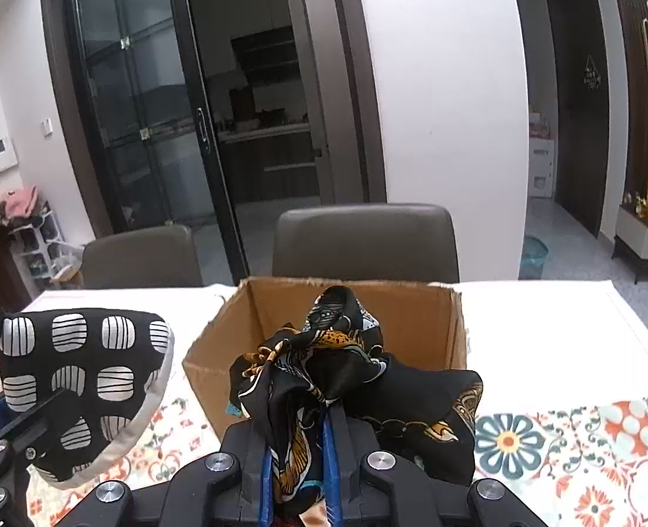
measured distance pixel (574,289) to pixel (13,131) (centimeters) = 268
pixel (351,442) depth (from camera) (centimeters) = 9
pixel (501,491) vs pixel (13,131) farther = pixel (13,131)
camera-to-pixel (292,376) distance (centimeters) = 10
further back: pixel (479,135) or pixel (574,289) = pixel (479,135)
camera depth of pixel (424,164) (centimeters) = 133
